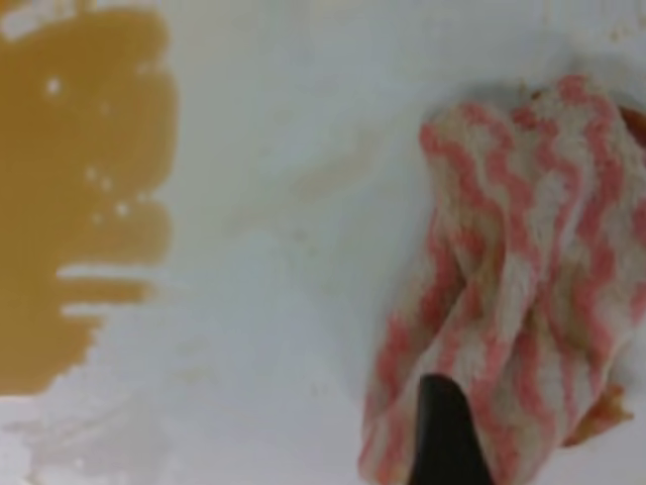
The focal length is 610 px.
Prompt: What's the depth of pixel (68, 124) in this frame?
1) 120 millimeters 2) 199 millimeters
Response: 2)

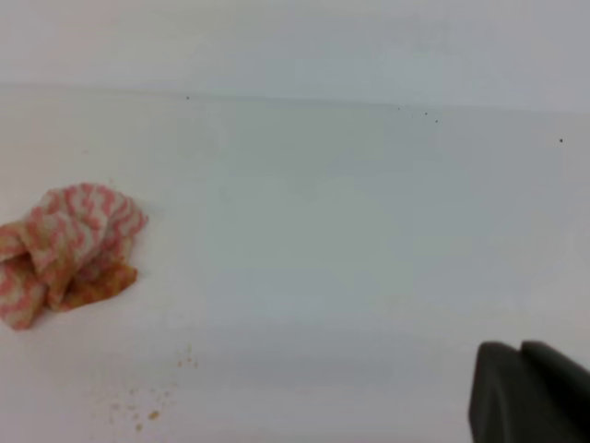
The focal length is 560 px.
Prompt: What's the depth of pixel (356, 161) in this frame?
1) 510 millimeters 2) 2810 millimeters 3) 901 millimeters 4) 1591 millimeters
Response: 1)

